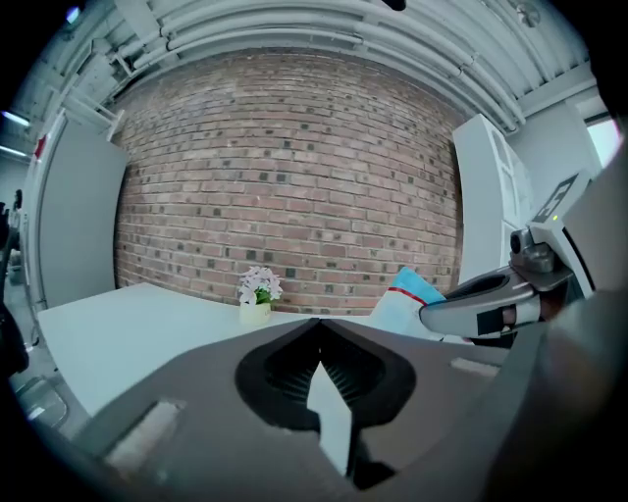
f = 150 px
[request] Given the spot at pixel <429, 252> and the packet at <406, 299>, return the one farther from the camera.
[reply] The spot at pixel <429, 252> is further away.
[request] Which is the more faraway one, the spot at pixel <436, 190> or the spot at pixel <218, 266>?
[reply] The spot at pixel <436, 190> lies farther out.
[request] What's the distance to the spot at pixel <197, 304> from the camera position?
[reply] 507 millimeters, roughly.
